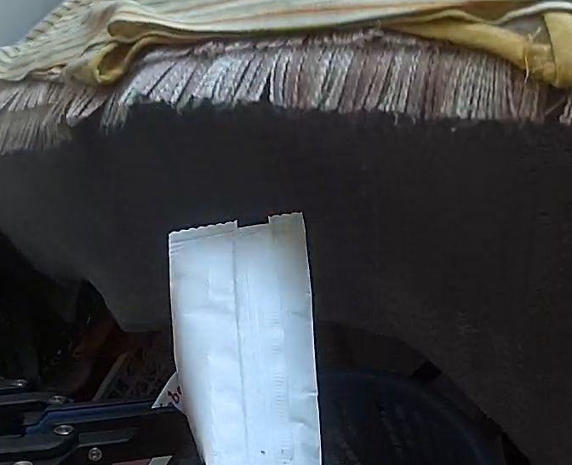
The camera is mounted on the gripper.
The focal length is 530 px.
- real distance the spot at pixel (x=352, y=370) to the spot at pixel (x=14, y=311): 45.3 cm
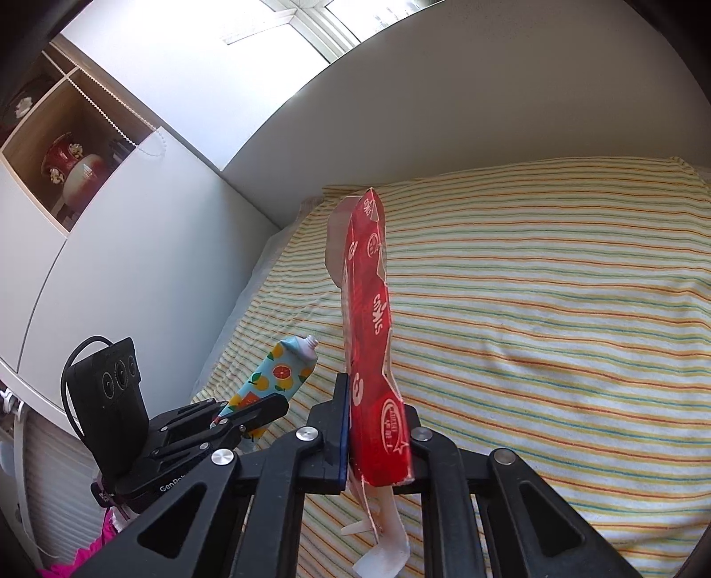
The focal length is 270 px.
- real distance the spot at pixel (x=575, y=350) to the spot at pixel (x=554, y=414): 3.4 cm
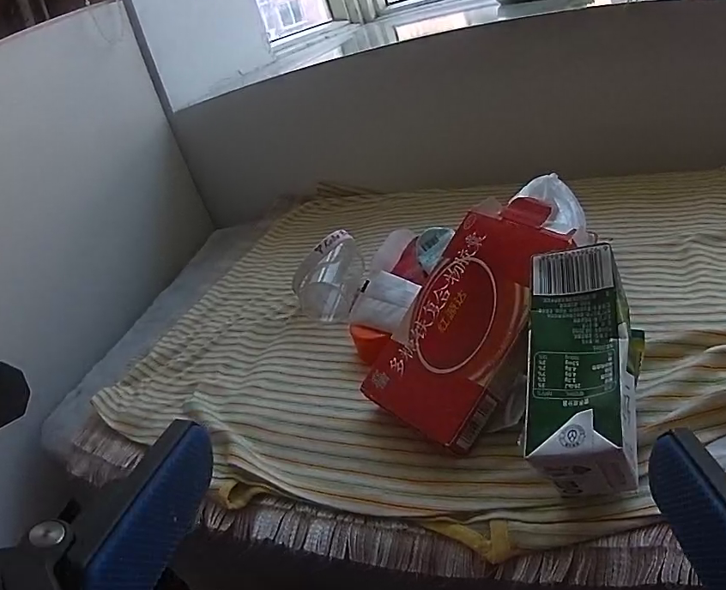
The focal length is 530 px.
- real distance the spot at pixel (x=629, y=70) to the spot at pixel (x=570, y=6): 10.3 cm
